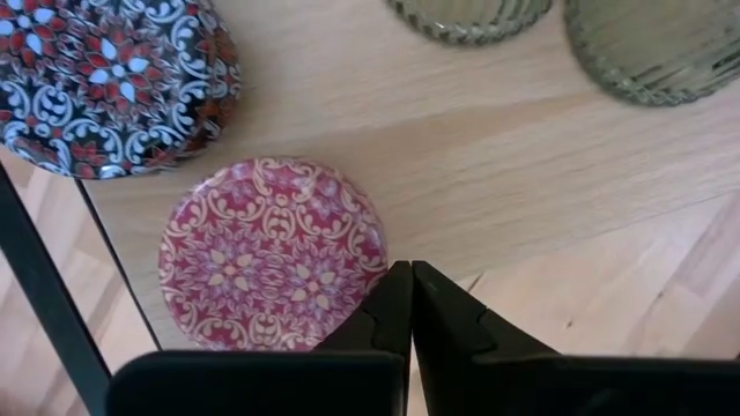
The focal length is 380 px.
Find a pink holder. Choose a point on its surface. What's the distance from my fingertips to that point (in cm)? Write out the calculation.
Where the fingertips would meet: pixel (408, 277), depth ≈ 11.0 cm
Pink holder: pixel (272, 254), depth ≈ 9.8 cm
Forward = object depth − fingertip depth = 9.8 − 11.0 = -1.2 cm
Right of the fingertips ≈ -3.7 cm
Down from the fingertips ≈ -0.8 cm
Distance = √(forward² + right² + down²) = √((-1.2)² + (-3.7)² + (-0.8)²) = 4.0 cm
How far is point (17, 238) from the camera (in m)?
0.101
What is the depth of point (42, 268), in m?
0.103
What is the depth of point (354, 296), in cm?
10.0
